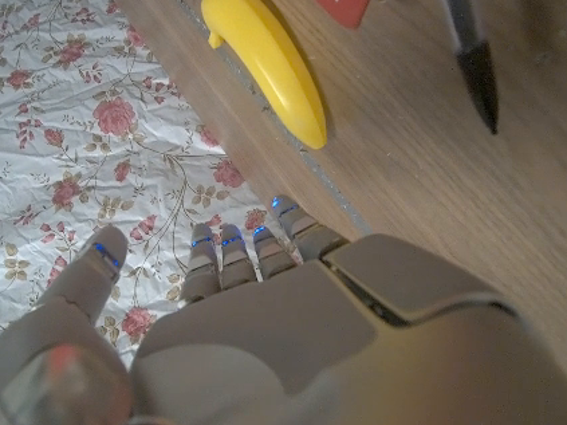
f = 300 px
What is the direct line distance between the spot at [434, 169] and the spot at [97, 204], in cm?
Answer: approx. 53.6 cm
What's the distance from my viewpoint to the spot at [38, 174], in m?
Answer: approx. 0.519 m
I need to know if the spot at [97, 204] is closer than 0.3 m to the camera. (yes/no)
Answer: no
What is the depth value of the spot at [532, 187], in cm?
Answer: approx. 15.8 cm
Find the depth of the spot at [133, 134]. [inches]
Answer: approx. 22.4 in
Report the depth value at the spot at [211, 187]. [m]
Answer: approx. 0.549 m
